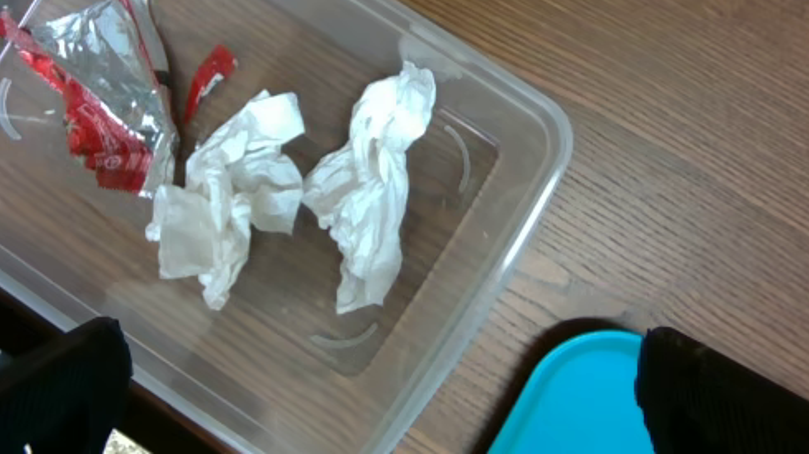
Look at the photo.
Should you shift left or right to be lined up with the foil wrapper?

left

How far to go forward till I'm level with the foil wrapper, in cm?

23.5 cm

